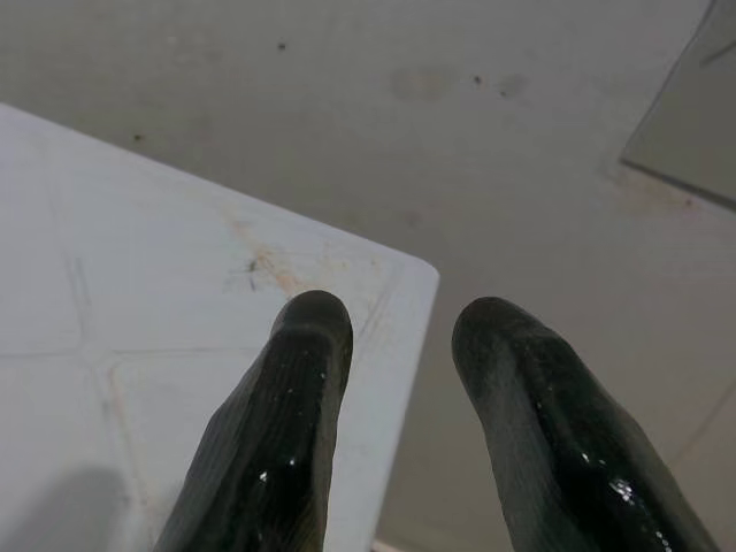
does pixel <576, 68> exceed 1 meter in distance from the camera no
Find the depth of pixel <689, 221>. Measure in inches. roughly 20.4 inches
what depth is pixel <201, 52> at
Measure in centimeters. roughly 57.7 centimeters
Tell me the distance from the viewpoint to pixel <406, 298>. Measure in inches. roughly 13.4 inches
